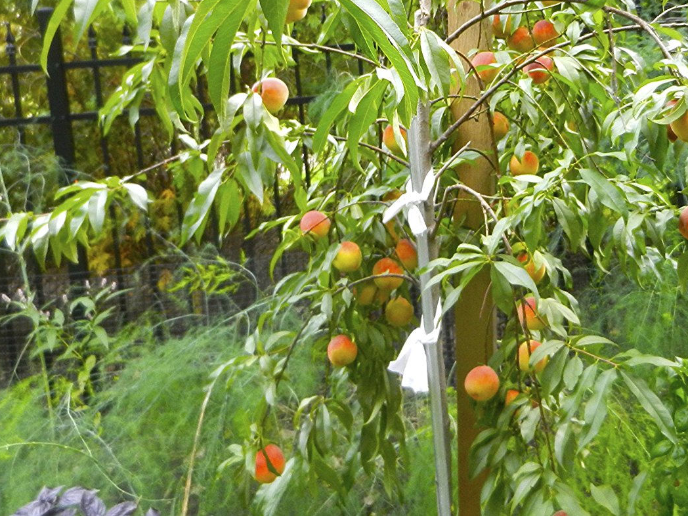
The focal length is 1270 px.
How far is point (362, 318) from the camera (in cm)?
252.8
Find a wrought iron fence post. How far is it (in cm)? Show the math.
Location: (62, 123)
Edge pixels: (46, 8), (81, 279)
Size in pixels = sqrt((81 - 46)^2 + (279 - 8)^2) = 273 px
Actual size ≈ 105.7 cm
Distance from the camera = focal length * actual size / size in pixels = 1270 * 105.7 / 273 = 491.7 cm
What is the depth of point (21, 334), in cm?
471.8
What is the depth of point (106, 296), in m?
4.582
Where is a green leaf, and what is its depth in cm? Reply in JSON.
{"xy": [375, 30], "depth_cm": 128.4}
